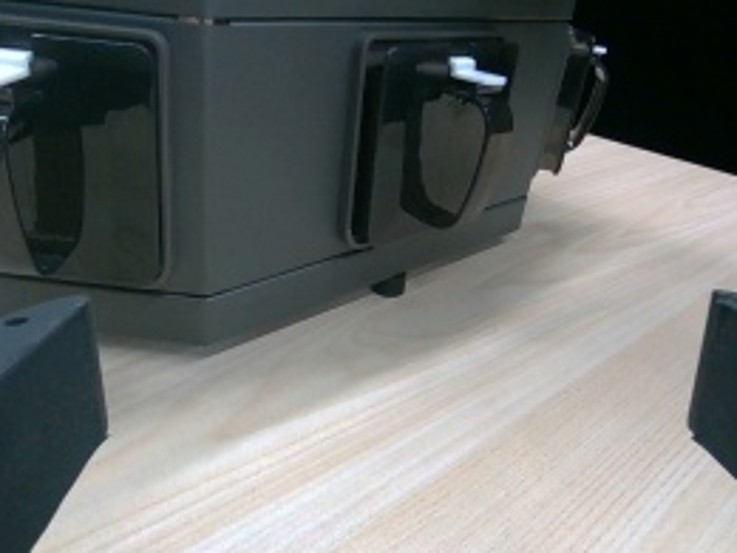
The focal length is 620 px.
**At what distance from the camera does the tray wall at (x=270, y=140) appear? Give it in millimeters. Format: JSON**
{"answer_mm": 203}

**Need depth of pixel (x=43, y=367) from the camera. Give it in millimeters. Format: JSON**
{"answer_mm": 74}

**What depth does the camera see pixel (x=406, y=262) at? Give it in millimeters. Format: JSON**
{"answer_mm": 294}

**Find the depth of pixel (x=735, y=114). Give it in millimeters. Format: JSON**
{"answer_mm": 927}

**How far does the camera sit from pixel (x=191, y=341)? Give it in millimeters. Format: JSON**
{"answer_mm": 221}

**Looking at this photo, is pixel (x=318, y=60) or pixel (x=452, y=100) farther from where the picture was taken? Format: JSON**
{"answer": "pixel (x=452, y=100)"}

**Let me know the depth of pixel (x=199, y=296). Give it in millimeters. Format: JSON**
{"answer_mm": 213}

**How far from the tray wall at (x=270, y=140) is pixel (x=318, y=60)? Give it in millimeters. Format: JSON**
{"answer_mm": 31}

